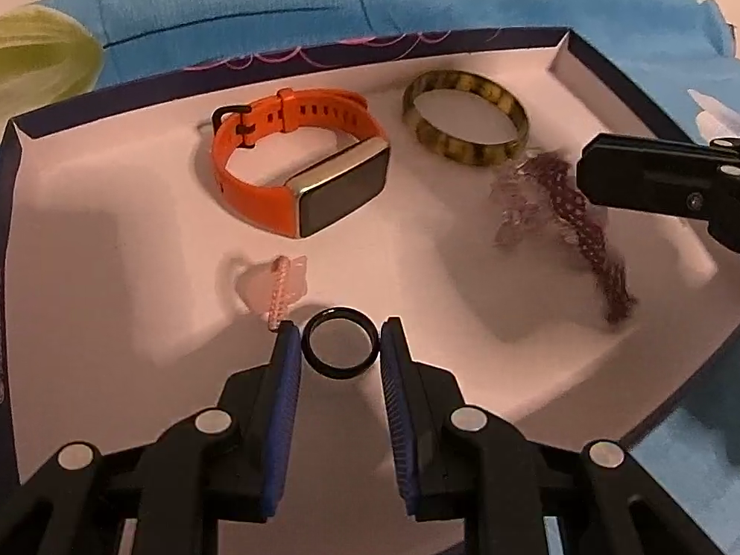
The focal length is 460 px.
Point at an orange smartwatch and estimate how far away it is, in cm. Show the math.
Location: (331, 189)
Edges: (218, 185), (384, 135)
Span in the image = sqrt((384 - 218)^2 + (185 - 135)^2) = 173 px
True span ≈ 6.1 cm
Depth = focal length * true span / span in the image = 460 * 6.1 / 173 = 16.2 cm
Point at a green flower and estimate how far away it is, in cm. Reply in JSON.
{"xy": [33, 57], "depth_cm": 19.8}
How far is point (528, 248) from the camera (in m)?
0.165
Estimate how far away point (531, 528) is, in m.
0.050
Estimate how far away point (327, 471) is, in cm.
11.2
